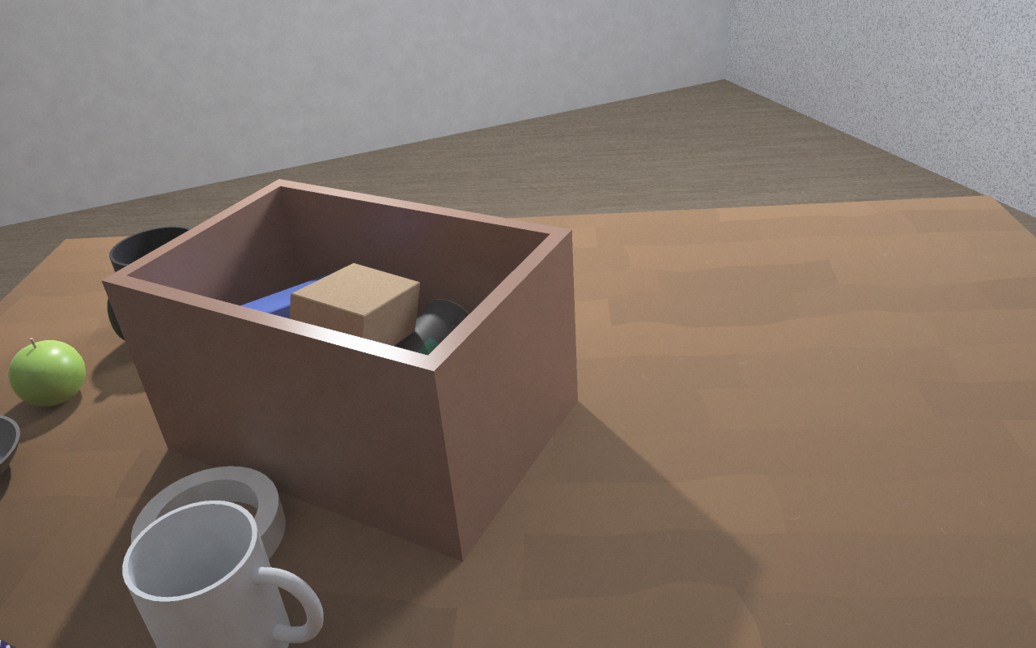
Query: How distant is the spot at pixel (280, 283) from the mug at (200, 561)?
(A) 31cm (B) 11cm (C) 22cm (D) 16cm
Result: (A)
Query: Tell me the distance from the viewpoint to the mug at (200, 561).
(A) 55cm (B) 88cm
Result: (A)
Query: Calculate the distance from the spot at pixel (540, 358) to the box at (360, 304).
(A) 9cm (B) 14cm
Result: (B)
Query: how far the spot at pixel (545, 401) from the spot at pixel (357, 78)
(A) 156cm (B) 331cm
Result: (B)
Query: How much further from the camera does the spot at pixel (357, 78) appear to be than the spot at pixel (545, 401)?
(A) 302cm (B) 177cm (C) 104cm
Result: (A)
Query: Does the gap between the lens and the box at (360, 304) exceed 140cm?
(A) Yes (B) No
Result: (B)
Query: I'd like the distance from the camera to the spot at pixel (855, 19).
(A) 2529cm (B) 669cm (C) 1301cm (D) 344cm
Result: (D)
